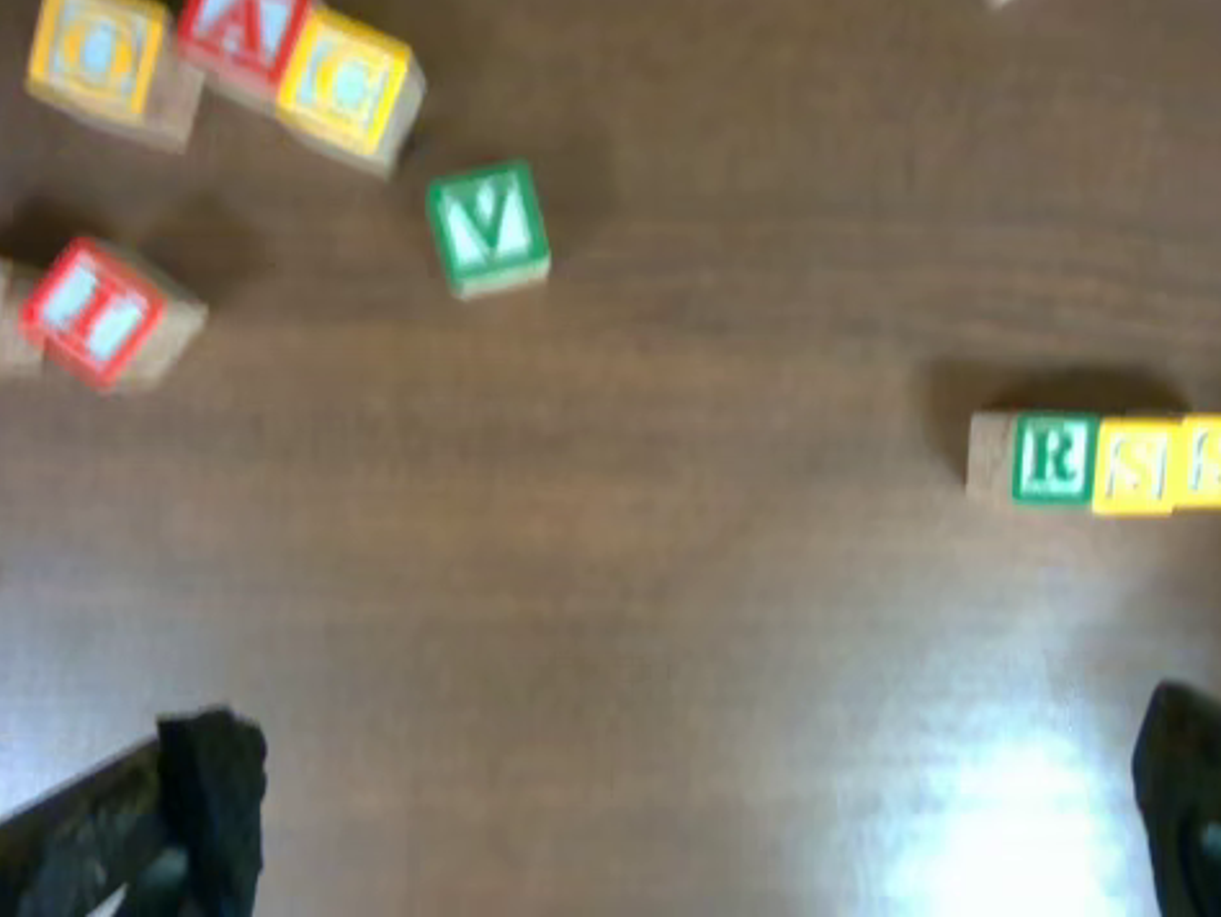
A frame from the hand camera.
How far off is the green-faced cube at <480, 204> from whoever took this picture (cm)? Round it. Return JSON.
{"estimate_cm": 25}
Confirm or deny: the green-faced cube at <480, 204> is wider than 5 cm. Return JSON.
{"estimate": false}
